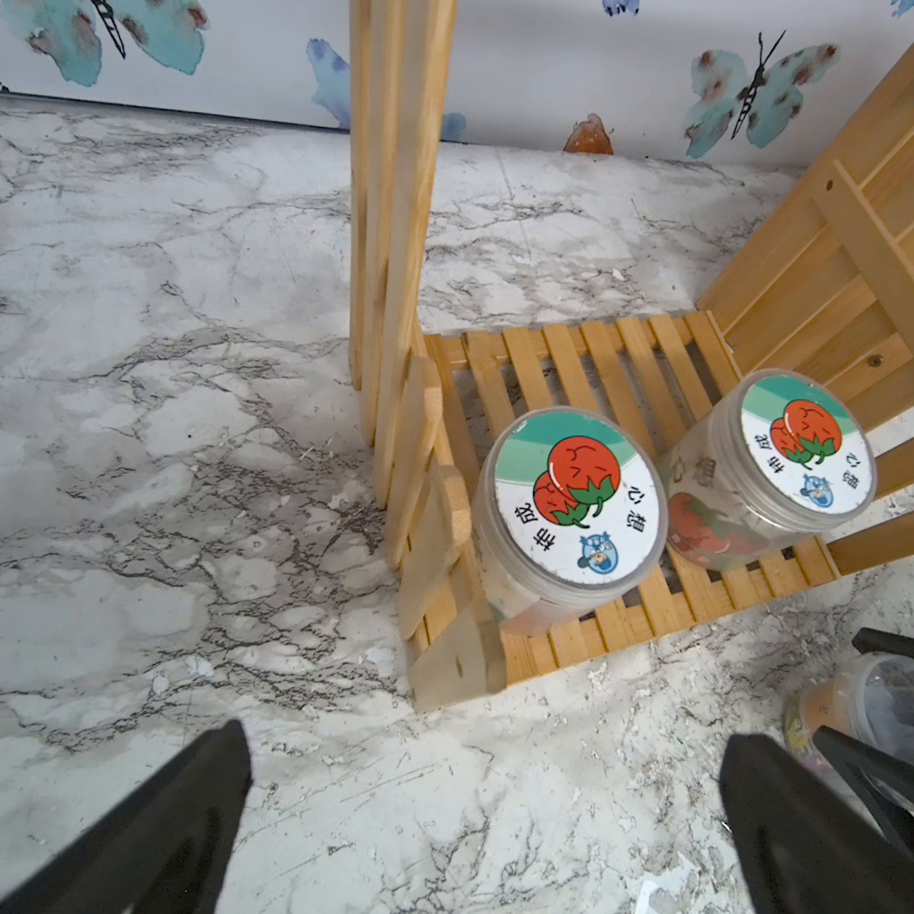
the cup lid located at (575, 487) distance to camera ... 0.218 m.
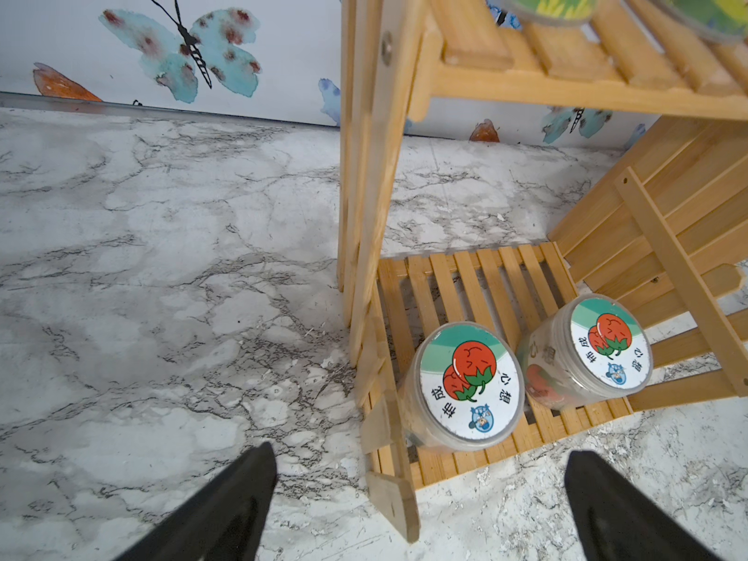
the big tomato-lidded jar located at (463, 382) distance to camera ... 0.218 m.
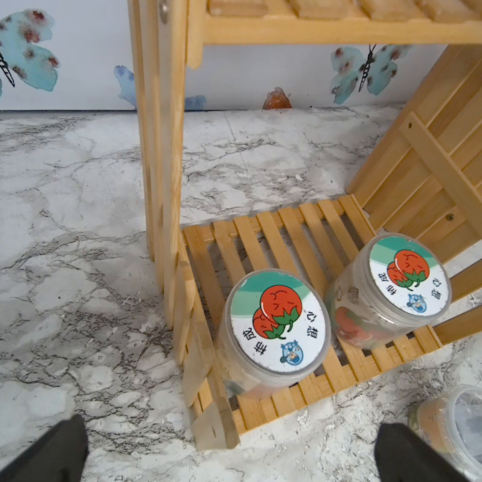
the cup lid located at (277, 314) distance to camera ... 0.238 m.
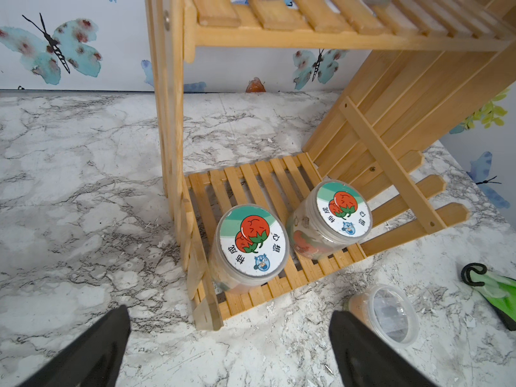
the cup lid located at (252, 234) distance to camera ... 0.237 m.
